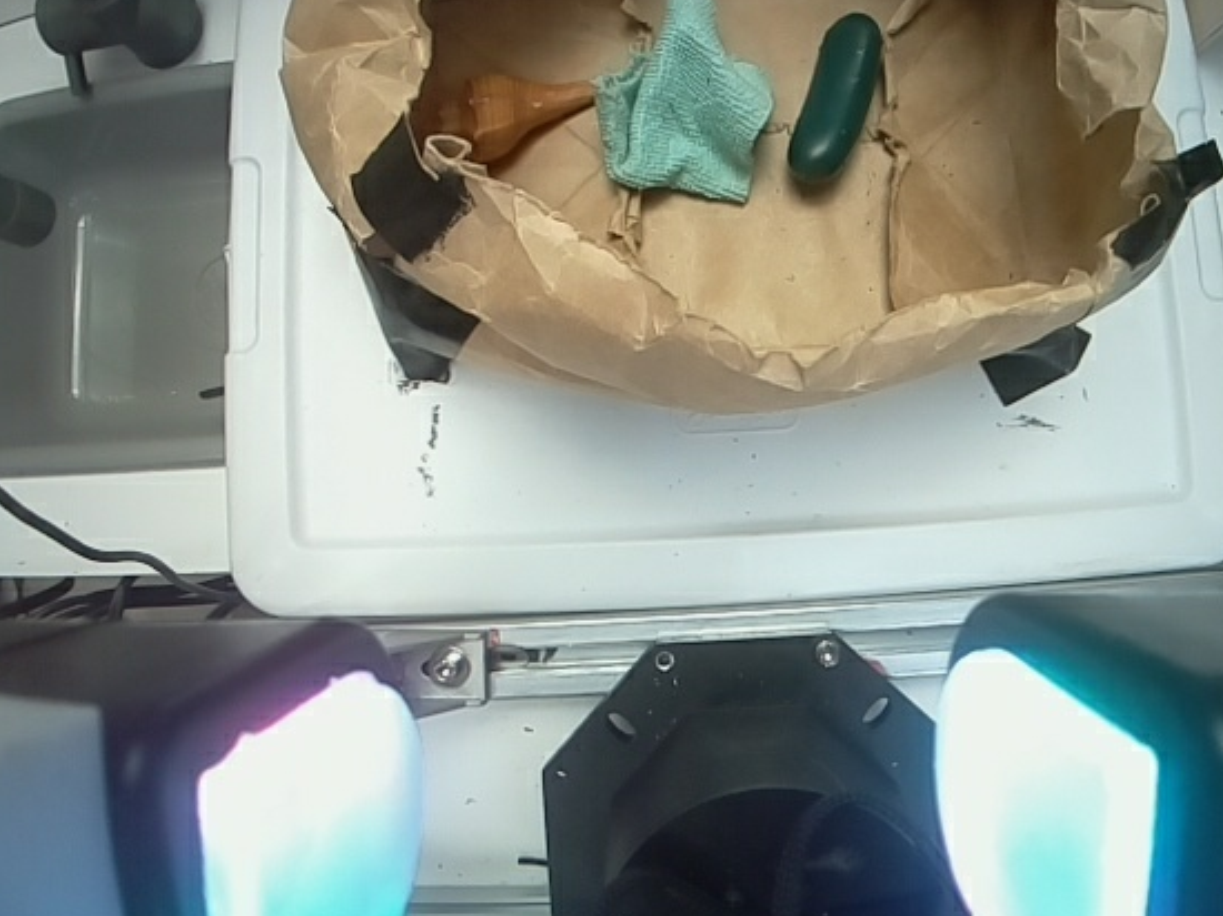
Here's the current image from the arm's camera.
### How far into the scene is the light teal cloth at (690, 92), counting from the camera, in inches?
About 10.8 in.

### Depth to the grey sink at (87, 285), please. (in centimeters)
35.1 cm.

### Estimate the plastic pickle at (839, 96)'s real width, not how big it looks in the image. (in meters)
Around 0.024 m across.

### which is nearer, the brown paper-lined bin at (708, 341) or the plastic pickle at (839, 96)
The brown paper-lined bin, it seems.

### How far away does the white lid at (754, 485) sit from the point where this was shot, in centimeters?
About 28.7 cm.

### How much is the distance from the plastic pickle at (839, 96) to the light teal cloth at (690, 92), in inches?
Straight line: 2.3 in.

